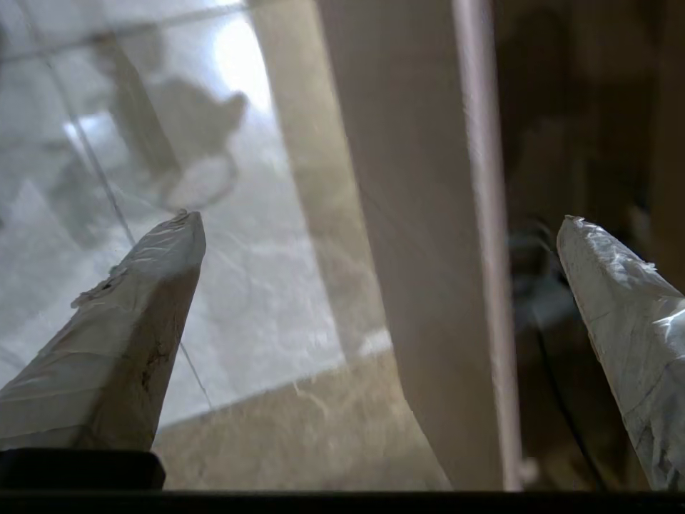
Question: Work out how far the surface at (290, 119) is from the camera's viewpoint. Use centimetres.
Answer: 64.7 cm

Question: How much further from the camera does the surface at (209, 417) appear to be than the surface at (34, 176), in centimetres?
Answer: 19.3 cm

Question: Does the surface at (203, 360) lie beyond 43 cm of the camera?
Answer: Yes

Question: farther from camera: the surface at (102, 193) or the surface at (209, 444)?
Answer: The surface at (209, 444)

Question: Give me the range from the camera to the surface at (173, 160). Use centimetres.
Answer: 63.0 cm

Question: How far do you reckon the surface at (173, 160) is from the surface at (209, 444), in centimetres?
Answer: 45.5 cm

